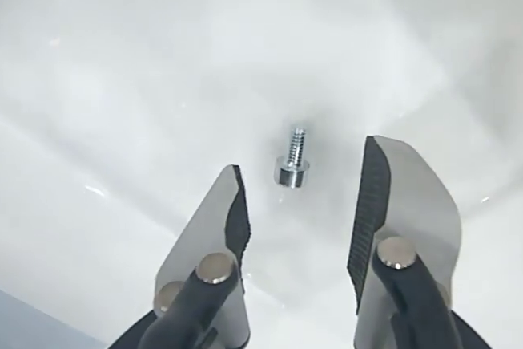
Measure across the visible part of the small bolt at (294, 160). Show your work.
Actual size ≈ 2.4 cm
Opposite edges: (285, 186), (305, 130)
Size in pixels = sqrt((305 - 285)^2 + (186 - 130)^2) = 59 px
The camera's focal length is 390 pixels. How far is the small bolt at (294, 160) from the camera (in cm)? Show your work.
Distance = focal length * actual size / size in pixels = 390 * 2.4 / 59 = 15.9 cm
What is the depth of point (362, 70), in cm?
13.4
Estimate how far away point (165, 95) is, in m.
0.143
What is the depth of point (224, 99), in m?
0.143
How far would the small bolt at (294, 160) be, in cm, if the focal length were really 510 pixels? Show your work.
Distance = focal length * actual size / size in pixels = 510 * 2.4 / 59 = 20.7 cm
